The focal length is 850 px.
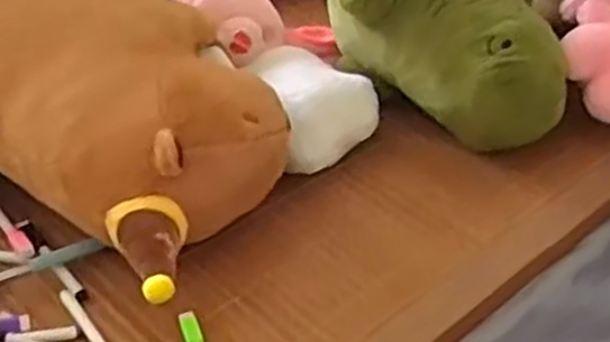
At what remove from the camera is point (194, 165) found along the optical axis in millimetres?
701

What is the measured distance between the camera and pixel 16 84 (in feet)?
2.341

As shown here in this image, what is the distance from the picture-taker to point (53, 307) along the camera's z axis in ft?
2.399

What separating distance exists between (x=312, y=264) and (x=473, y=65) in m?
0.256

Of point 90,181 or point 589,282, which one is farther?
point 589,282

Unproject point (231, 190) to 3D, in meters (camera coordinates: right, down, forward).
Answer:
(-0.060, 0.016, 0.720)

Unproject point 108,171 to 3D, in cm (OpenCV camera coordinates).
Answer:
(-15.5, 0.0, 69.0)

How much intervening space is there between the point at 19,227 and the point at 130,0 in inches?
8.84

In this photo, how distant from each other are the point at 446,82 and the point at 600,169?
189mm

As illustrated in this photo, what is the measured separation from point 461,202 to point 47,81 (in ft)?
1.285

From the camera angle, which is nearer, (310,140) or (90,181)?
(90,181)

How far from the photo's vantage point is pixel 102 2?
730mm

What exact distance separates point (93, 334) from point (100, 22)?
253 millimetres

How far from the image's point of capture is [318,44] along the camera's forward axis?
99.2 cm

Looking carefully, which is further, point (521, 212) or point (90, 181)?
point (521, 212)

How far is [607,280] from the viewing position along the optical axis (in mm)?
835

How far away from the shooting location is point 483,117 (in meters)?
0.846

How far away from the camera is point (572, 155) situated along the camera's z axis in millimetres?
874

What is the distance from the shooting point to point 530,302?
78.6 cm

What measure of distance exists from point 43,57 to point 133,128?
0.097 metres

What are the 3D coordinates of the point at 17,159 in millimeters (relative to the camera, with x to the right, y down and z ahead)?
(-235, -9, 719)
